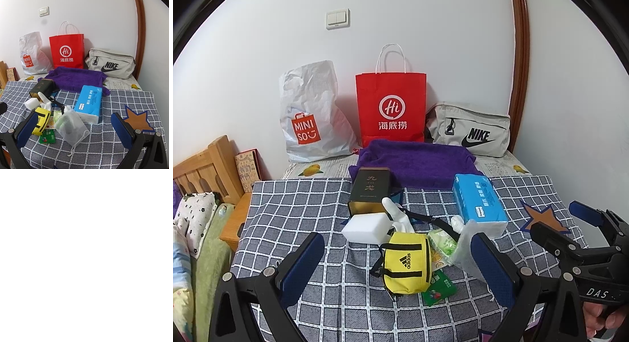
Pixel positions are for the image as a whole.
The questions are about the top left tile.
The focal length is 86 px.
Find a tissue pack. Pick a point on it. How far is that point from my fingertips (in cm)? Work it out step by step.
Where the fingertips would meet: pixel (75, 111), depth ≈ 12.9 cm
Tissue pack: pixel (88, 103), depth ≈ 29.4 cm
Ahead = object depth - fingertip depth = 29.4 - 12.9 = 16.5 cm
Right of the fingertips ≈ 4.9 cm
Down from the fingertips ≈ 1.7 cm
Straight-line distance = √(ahead² + right² + down²) = √(16.5² + 4.9² + 1.7²) = 17.3 cm
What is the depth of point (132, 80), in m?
0.518
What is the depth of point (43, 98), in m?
0.342
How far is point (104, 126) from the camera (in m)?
0.268
